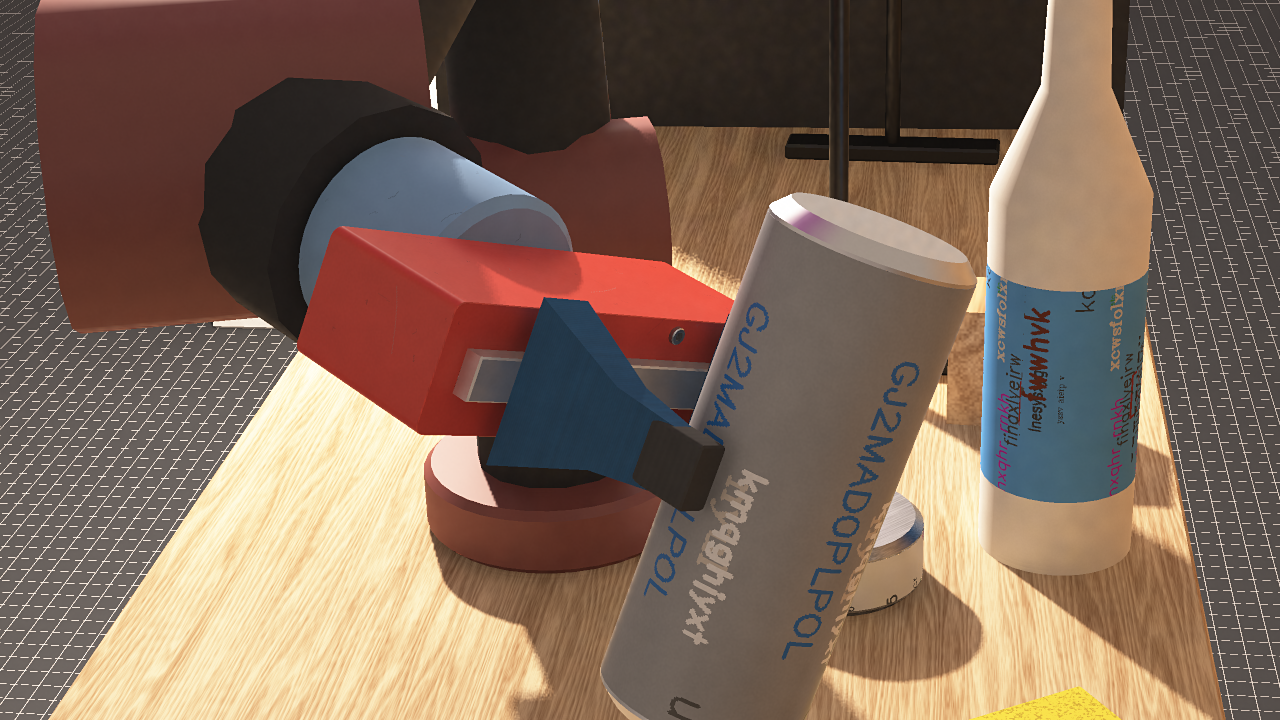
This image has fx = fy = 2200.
The can seen at (790, 464) lies at roughly 515 millimeters from the camera.
In this photo, of the spot at (55, 45) and the spot at (1218, 151), the more distant one is the spot at (1218, 151).
From the lens, the spot at (1190, 651) is about 1012 millimeters away.
